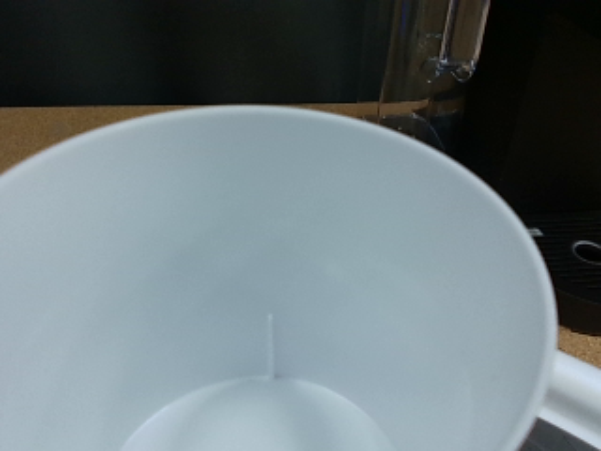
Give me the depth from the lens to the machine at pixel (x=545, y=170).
About 444 mm.
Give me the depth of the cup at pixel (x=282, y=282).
About 116 mm.
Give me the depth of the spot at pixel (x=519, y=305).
About 73 mm.
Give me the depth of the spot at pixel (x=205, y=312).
About 118 mm.
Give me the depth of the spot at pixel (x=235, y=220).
About 107 mm.
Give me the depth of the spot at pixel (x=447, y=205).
About 86 mm.
